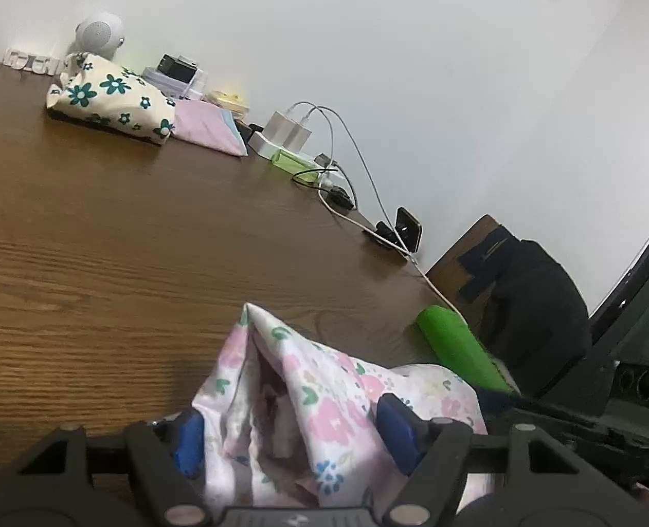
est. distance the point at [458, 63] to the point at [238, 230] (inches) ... 34.9
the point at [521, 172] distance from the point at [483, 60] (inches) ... 19.3
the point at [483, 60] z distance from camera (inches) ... 36.9
